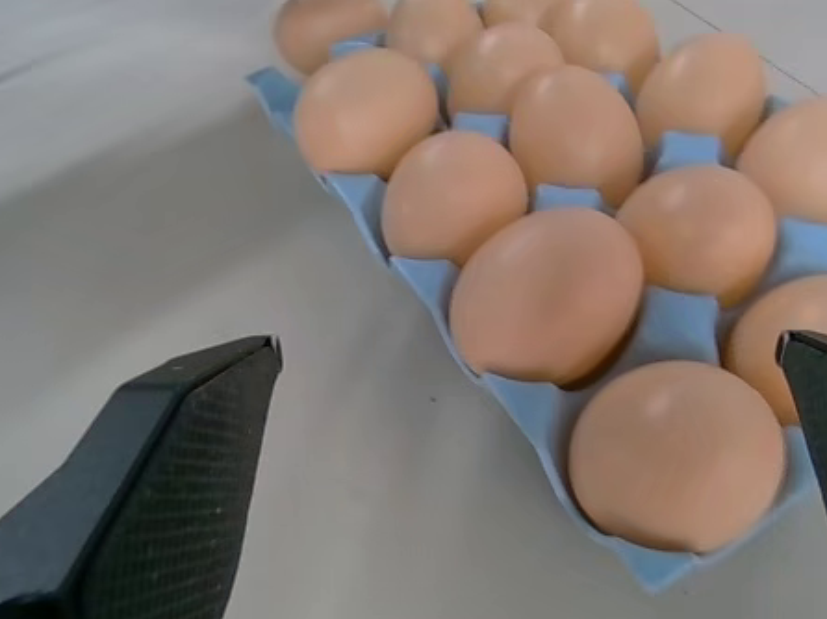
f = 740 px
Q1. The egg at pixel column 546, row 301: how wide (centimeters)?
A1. around 4.6 cm

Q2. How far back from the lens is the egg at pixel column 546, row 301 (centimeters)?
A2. around 17.1 cm

